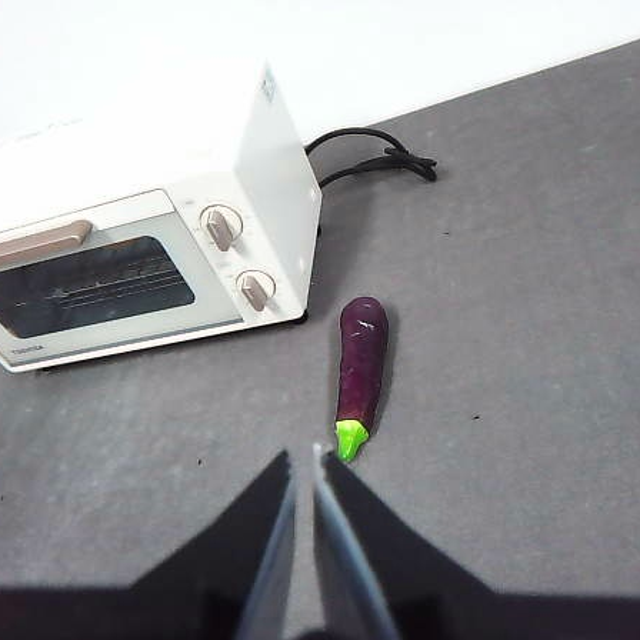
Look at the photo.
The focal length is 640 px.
Q: Distance of the table at pixel [585, 286] from the lens?
A: 56.8 cm
Q: Jaw opening for the eggplant at pixel [362, 357]?
A: 3.7 cm
